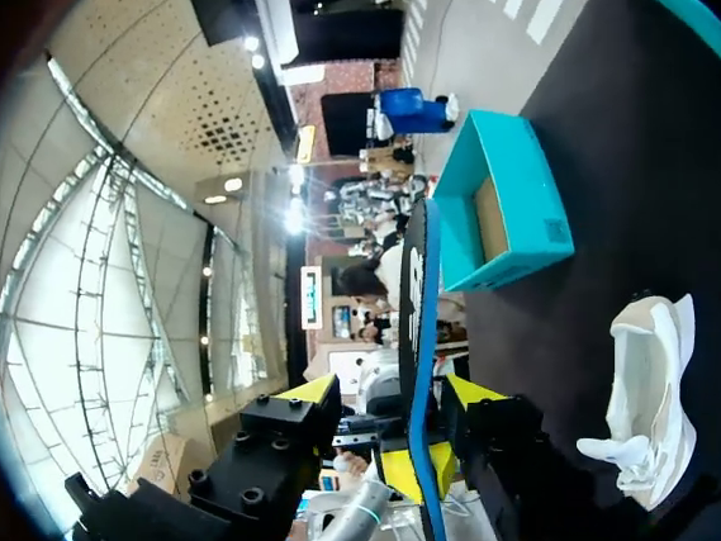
From the lens, the spot at pixel (240,124) is about 5.42 m away.
Relative to the camera, the spot at pixel (309,75) sits at a depth of 5.29 m.
Checking the spot at pixel (205,421) against the spot at pixel (508,133), the one with less depth is the spot at pixel (508,133).
